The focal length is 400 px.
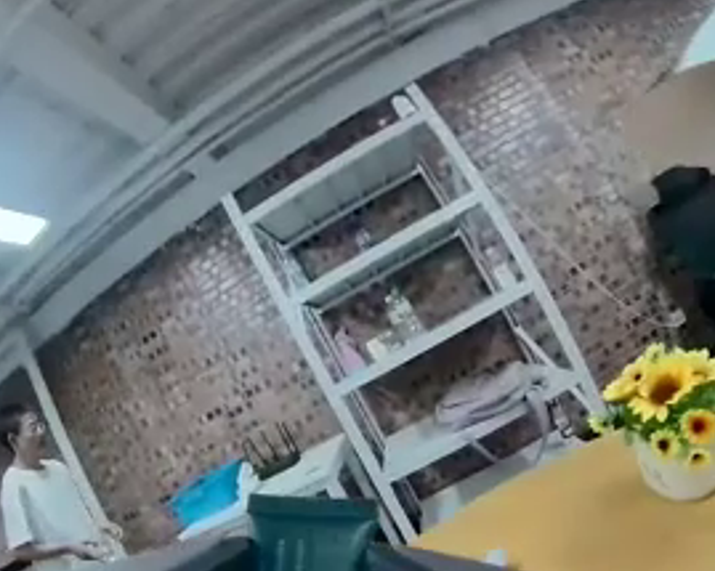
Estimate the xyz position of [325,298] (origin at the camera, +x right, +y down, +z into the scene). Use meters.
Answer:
(-0.166, 0.067, 2.092)

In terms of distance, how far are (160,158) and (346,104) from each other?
1173mm

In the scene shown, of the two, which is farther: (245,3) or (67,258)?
(67,258)

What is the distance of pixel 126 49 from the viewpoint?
1.737 metres

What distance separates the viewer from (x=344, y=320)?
7.635 ft

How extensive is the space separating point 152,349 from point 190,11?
206.1cm

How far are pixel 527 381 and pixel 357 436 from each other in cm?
74.3

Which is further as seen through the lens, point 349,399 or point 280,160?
point 280,160

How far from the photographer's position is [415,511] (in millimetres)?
2067

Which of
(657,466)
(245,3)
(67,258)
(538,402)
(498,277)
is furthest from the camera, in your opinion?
(67,258)

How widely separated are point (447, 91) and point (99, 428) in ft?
10.963

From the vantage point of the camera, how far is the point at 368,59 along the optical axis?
245.9cm

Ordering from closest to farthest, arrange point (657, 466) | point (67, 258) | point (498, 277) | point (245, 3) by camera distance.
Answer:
point (657, 466) → point (498, 277) → point (245, 3) → point (67, 258)

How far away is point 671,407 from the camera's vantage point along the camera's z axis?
0.376 metres

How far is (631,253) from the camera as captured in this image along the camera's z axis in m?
2.141

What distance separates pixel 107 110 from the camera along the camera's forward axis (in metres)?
1.708

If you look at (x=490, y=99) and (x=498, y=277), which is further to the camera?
(x=490, y=99)

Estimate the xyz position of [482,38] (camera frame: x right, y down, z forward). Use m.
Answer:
(0.809, -1.585, 2.382)

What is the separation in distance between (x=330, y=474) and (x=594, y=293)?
5.742 feet

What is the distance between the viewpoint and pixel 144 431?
244.6cm

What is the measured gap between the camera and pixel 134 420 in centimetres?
246.5

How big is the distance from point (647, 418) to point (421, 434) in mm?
1583

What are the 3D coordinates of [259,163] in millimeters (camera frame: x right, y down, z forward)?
(-615, -791, 2495)
